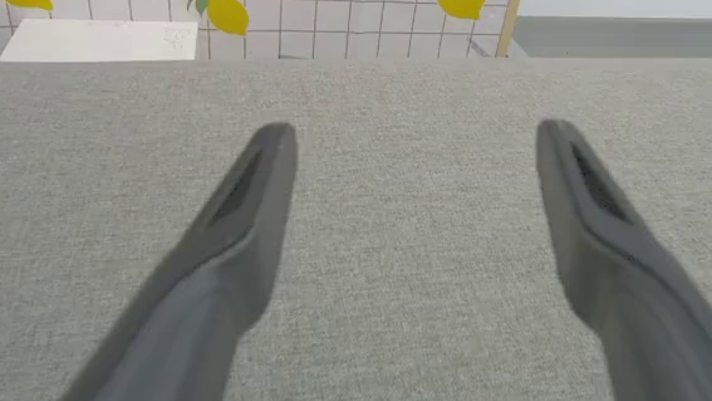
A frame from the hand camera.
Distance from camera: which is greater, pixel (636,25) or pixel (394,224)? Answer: Pixel (636,25).
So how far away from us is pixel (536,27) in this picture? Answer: 1163 mm.
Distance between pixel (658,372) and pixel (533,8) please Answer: 1160 mm.
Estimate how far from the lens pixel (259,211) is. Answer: 96 mm.
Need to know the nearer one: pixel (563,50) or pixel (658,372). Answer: Pixel (658,372).
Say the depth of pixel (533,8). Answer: 1131 mm.
